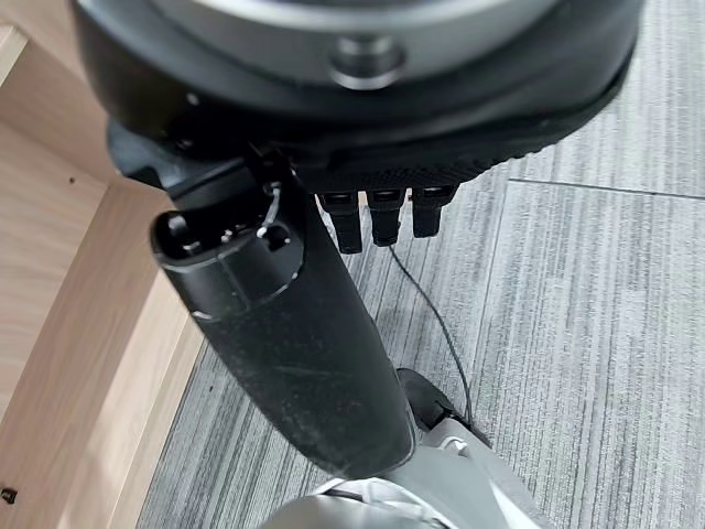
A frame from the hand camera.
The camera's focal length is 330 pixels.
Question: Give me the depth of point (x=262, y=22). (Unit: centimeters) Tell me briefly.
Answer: Measured from the camera, point (x=262, y=22) is 4.0 cm away.

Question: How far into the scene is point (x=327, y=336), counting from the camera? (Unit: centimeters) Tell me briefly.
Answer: The z-distance from the camera to point (x=327, y=336) is 7.5 cm.

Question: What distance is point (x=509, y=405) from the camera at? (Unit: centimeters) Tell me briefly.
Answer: Point (x=509, y=405) has a depth from the camera of 52.7 cm.

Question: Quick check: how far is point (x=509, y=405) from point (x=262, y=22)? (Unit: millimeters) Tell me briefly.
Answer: From point (x=509, y=405) to point (x=262, y=22) it is 601 mm.

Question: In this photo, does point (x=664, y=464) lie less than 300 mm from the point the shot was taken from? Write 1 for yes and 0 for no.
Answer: 0

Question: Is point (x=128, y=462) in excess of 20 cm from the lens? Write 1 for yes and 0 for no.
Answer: 1

